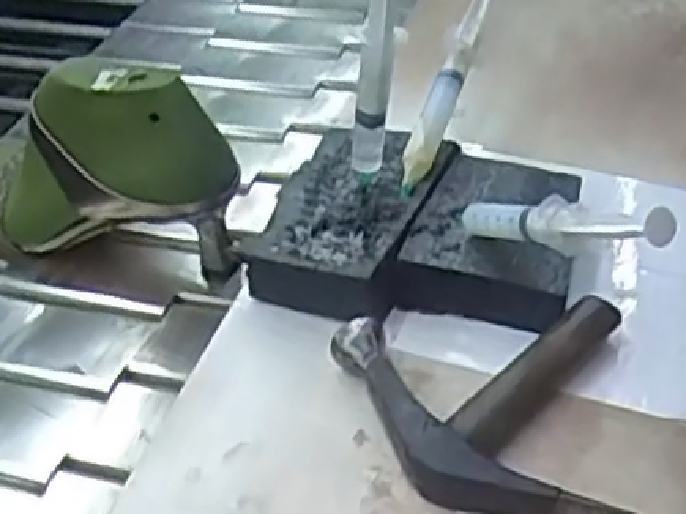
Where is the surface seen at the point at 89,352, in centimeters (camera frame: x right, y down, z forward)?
(-14.9, 5.6, 60.2)

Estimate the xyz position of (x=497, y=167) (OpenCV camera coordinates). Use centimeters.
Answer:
(8.7, -5.0, 55.0)

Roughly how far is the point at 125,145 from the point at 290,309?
147 mm

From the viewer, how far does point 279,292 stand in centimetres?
51.9

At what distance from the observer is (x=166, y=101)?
559 mm

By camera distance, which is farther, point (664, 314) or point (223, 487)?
point (664, 314)

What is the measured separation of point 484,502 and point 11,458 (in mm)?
270

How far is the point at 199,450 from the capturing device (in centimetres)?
46.5

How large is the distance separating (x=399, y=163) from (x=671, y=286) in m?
0.17

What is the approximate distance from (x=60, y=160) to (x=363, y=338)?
24.6 cm

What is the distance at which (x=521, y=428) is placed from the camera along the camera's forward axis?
438 millimetres

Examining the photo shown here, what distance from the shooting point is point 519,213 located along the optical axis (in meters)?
0.46

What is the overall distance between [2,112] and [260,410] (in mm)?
471

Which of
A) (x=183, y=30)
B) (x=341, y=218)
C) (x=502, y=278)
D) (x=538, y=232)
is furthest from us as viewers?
(x=183, y=30)

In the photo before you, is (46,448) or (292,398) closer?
(292,398)

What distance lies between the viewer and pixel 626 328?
491mm

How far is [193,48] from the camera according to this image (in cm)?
87.6

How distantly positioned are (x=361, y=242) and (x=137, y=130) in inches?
5.99

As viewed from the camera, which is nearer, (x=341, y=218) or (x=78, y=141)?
(x=341, y=218)

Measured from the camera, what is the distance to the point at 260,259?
0.51 meters

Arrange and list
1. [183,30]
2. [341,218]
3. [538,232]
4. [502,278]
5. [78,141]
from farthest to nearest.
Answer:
[183,30] → [78,141] → [341,218] → [502,278] → [538,232]

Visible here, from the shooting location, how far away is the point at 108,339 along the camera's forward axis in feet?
1.99

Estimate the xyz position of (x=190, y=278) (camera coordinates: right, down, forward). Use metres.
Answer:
(-0.104, 0.014, 0.691)
